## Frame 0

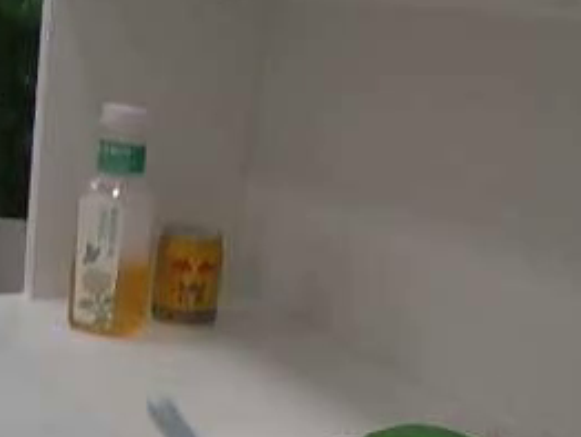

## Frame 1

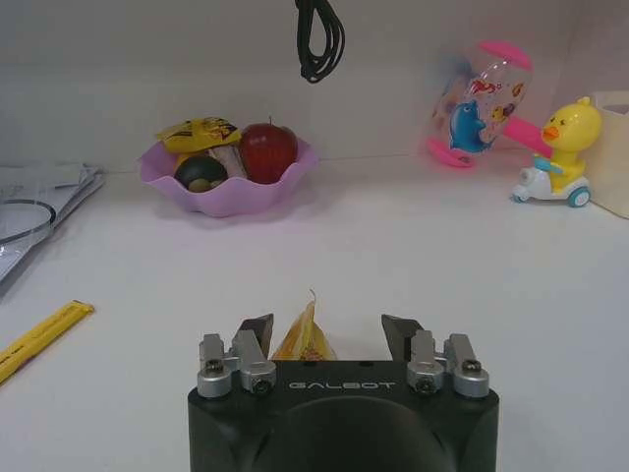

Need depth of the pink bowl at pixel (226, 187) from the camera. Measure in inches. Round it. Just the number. 16
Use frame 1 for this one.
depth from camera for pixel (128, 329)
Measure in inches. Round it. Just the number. 12
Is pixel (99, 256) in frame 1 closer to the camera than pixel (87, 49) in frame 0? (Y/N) Y
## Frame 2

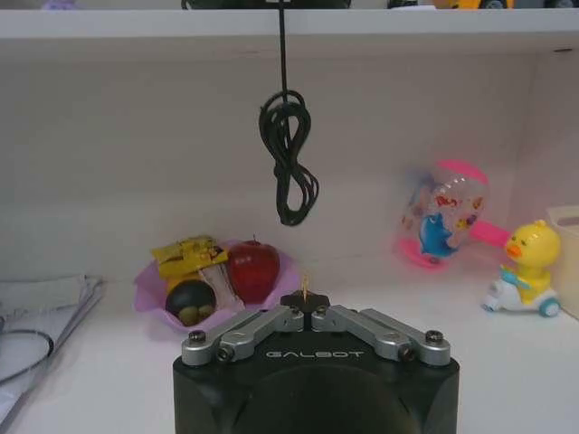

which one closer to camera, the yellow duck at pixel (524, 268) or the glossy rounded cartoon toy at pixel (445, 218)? yellow duck
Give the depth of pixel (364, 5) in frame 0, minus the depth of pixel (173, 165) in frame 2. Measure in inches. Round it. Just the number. 12
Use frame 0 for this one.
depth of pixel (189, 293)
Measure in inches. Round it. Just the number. 33
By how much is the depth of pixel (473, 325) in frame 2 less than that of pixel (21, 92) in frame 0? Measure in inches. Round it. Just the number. 83
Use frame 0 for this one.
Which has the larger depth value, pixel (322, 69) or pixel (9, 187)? pixel (9, 187)
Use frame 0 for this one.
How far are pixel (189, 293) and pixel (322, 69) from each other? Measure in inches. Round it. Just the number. 10
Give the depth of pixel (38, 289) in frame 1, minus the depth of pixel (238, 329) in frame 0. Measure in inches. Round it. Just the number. -21
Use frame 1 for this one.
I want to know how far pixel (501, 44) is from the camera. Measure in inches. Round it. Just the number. 20
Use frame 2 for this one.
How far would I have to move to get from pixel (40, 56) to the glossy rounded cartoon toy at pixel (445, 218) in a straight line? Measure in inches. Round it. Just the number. 21
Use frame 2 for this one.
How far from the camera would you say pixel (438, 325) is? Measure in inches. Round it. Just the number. 18
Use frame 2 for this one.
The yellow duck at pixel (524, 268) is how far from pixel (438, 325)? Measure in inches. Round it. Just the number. 5
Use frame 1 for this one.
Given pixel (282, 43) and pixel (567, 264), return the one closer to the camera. pixel (567, 264)
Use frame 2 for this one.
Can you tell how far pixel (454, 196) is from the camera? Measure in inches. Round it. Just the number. 20
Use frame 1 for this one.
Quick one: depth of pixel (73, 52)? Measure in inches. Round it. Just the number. 19
